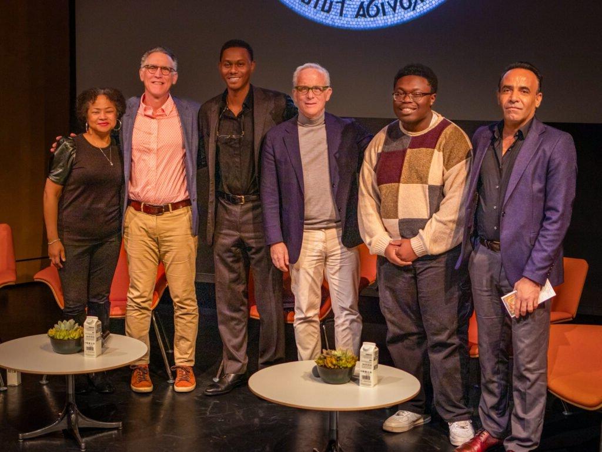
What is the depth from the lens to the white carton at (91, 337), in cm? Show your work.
Edges: (93, 316), (92, 358)
Physical size across the line of sight ≈ 20.8 cm
Size in the image = √((93 - 92)² + (358 - 316)²) = 42 px
Focal length ≈ 760 px
Depth = focal length · physical size / size in the image = 760 · 20.8 / 42 = 376.4 cm
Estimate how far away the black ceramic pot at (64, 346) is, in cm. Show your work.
Edges: (51, 346), (82, 345)
Physical size across the line of sight ≈ 15.5 cm
Size in the image = √((82 - 51)² + (346 - 345)²) = 31 px
Depth = focal length · physical size / size in the image = 760 · 15.5 / 31 = 380.0 cm
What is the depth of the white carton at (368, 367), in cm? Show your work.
Edges: (369, 342), (368, 387)
Physical size across the line of sight ≈ 19.7 cm
Size in the image = √((369 - 368)² + (387 - 342)²) = 45 px
Depth = focal length · physical size / size in the image = 760 · 19.7 / 45 = 332.7 cm
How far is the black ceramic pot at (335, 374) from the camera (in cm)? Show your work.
Edges: (317, 374), (353, 376)
Physical size across the line of sight ≈ 15.5 cm
Size in the image = √((353 - 317)² + (376 - 374)²) = 36 px
Depth = focal length · physical size / size in the image = 760 · 15.5 / 36 = 327.2 cm
